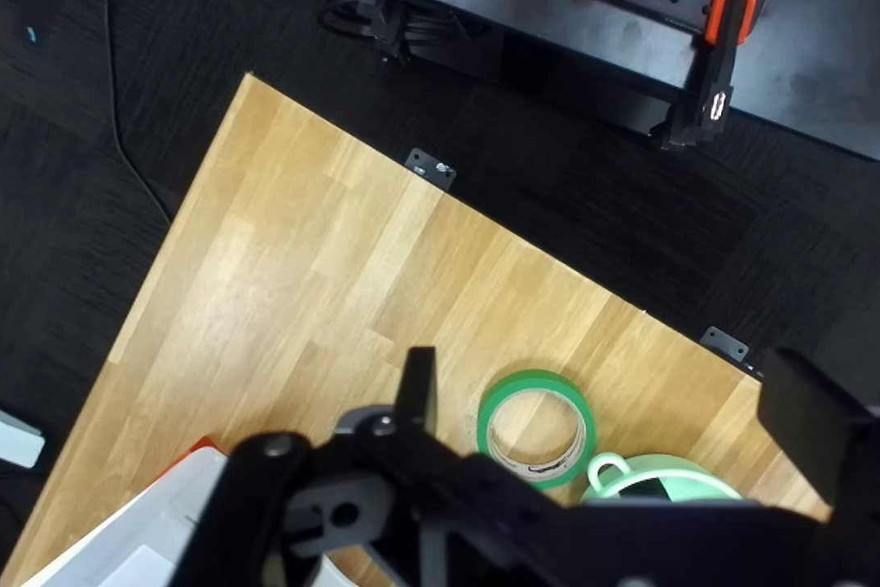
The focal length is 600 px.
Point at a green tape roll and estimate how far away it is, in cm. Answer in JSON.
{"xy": [551, 474], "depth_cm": 50.9}
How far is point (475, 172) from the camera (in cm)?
125.1
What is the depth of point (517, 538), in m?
0.080
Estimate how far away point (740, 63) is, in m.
0.471
